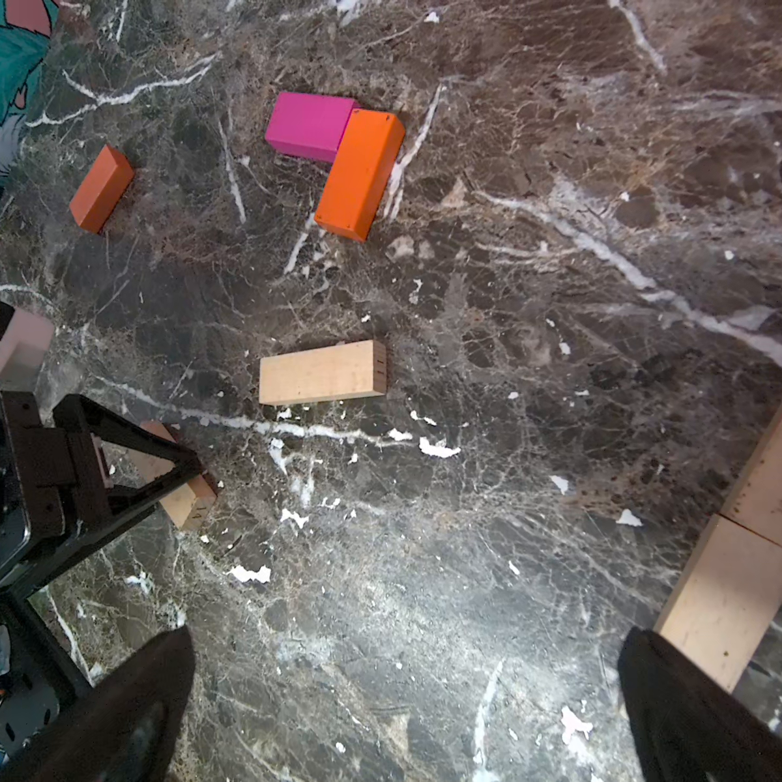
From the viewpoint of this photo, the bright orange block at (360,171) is 23 cm away.
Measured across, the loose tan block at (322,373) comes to 3 cm.
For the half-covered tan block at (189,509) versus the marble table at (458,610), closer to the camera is the marble table.
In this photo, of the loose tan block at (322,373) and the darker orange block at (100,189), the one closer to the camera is the loose tan block.
